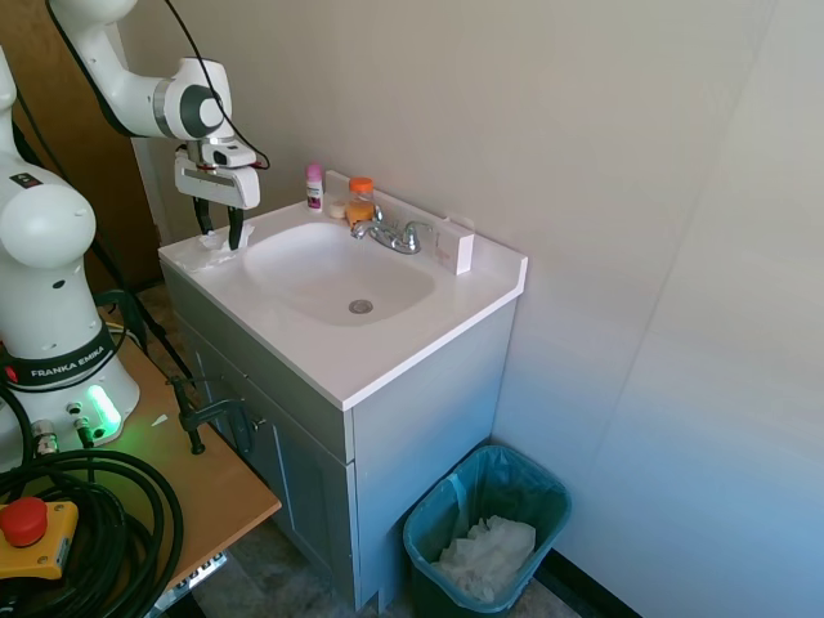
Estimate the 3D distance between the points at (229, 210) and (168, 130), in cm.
19.2
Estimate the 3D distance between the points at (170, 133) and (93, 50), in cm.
14.7
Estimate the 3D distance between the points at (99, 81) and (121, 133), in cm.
9.4
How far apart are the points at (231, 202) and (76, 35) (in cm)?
34.3
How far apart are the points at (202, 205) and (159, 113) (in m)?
0.244
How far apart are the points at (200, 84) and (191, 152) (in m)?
0.137
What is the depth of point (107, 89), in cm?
80.2
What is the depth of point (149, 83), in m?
0.822
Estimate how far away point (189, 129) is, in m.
0.832
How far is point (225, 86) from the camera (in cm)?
91.5
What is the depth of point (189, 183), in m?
1.012
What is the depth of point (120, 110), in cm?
82.3
